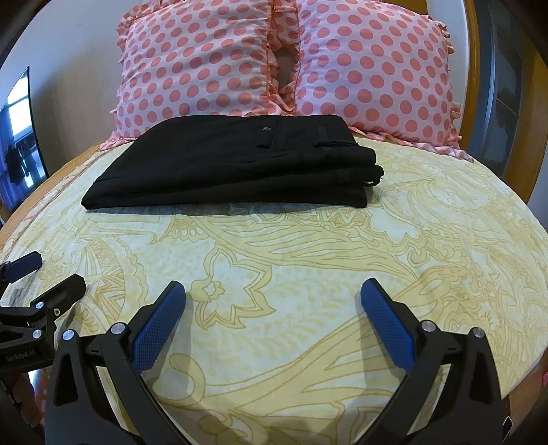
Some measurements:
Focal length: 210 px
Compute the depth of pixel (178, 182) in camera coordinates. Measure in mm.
165 mm
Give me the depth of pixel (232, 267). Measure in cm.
13.1 cm
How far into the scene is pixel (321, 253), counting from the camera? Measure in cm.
13.9 cm
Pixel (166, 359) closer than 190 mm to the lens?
yes
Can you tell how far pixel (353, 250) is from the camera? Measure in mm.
139 mm
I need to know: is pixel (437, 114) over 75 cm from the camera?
no
